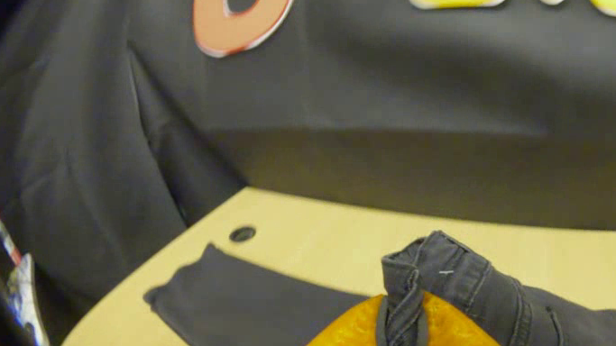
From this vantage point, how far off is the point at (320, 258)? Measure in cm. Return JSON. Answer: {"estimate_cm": 41.7}
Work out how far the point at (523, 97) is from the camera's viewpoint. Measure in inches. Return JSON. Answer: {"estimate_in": 10.0}
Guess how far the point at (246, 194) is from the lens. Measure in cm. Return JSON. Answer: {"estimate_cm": 69.1}
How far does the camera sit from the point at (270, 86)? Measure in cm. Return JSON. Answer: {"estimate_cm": 47.7}
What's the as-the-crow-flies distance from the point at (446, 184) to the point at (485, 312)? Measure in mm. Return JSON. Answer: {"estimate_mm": 303}
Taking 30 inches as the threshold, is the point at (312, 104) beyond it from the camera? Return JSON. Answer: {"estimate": false}
